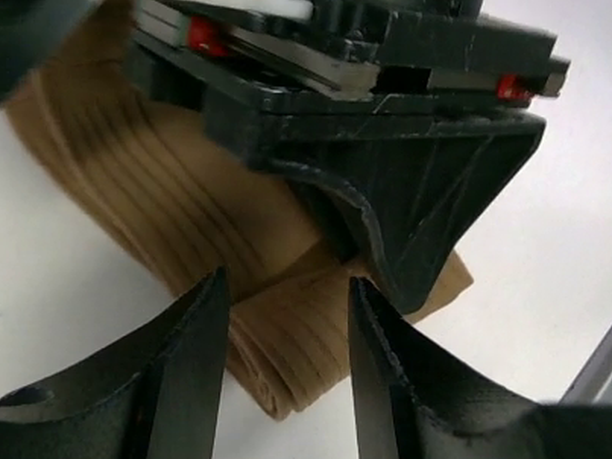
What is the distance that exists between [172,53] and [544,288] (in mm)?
233

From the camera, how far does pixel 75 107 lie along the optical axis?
0.19 metres

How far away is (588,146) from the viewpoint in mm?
323

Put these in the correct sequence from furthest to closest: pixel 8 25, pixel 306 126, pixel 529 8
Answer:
pixel 529 8
pixel 306 126
pixel 8 25

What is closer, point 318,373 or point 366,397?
point 366,397

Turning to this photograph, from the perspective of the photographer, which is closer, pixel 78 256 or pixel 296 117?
pixel 296 117

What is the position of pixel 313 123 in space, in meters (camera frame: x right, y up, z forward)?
(0.001, 0.020, 0.114)

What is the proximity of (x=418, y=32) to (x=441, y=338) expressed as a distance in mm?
173

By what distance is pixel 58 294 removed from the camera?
0.610ft

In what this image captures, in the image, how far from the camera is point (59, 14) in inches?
3.78

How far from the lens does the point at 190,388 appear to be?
103mm

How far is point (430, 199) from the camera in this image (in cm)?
16.5

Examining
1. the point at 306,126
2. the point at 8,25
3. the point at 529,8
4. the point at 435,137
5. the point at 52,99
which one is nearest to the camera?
the point at 8,25

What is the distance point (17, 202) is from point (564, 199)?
257 millimetres

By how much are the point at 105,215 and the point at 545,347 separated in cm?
21.6

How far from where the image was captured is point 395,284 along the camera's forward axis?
0.588ft

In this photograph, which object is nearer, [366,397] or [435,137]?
[366,397]

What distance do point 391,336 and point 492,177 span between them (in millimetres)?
91

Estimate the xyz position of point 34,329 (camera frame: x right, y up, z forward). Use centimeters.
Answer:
(-8.3, -3.0, 18.2)

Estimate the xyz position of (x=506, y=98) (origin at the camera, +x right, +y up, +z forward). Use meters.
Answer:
(0.052, 0.034, 0.154)

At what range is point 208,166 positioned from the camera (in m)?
0.21

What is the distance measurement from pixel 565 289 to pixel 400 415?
26.2 cm

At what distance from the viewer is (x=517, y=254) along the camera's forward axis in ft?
0.94
